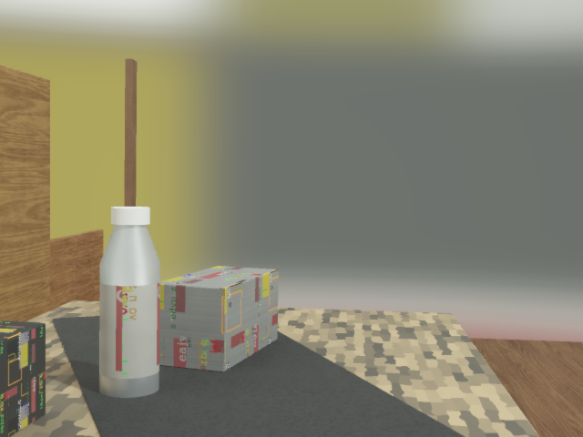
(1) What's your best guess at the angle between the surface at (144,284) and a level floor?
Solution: 89°.
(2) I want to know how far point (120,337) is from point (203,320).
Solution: 101 mm.
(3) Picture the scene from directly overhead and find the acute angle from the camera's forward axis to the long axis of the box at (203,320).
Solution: 18°.
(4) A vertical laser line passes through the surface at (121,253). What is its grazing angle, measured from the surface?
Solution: 20°.
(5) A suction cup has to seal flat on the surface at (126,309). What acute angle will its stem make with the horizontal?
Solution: 0°.
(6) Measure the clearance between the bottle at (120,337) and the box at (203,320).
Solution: 51 mm.
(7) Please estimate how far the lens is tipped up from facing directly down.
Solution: 87°.
